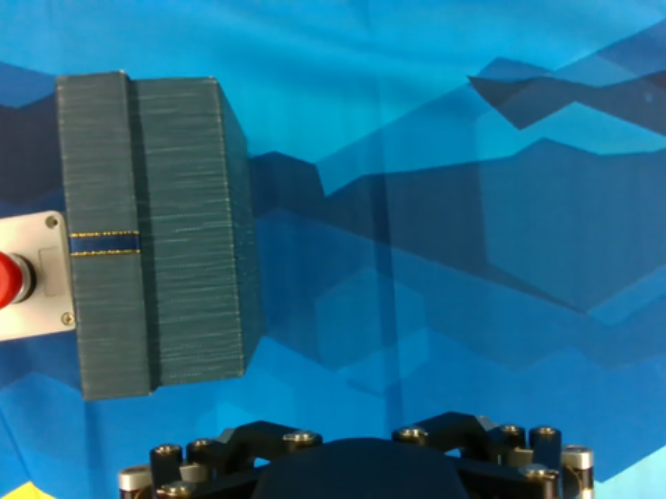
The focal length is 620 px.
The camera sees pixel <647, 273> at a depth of 434 mm.
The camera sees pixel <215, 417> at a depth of 442 mm.
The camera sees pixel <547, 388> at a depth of 437 mm.
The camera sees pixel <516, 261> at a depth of 437 mm.
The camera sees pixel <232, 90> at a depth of 440 mm.
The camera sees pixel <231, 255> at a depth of 298 mm.
